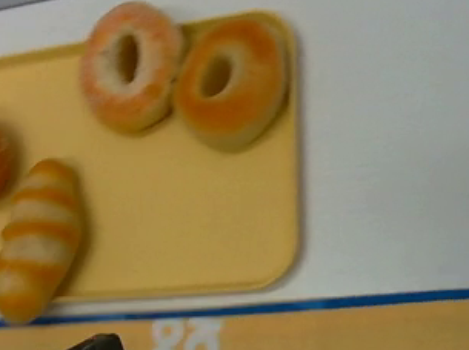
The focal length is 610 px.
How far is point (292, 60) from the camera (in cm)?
45.1
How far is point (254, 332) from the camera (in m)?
0.425
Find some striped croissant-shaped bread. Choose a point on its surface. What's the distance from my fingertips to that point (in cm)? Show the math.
Where the fingertips would meet: at (300, 348), depth ≈ 14.9 cm
Striped croissant-shaped bread: at (40, 235), depth ≈ 44.0 cm
Ahead = object depth - fingertip depth = 44.0 - 14.9 = 29.1 cm
Right of the fingertips ≈ -18.9 cm
Down from the fingertips ≈ -4.1 cm
Straight-line distance = √(ahead² + right² + down²) = √(29.1² + (-18.9)² + (-4.1)²) = 34.9 cm
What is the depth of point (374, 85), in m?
0.442
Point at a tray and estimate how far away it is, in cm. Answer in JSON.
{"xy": [188, 218], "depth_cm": 45.6}
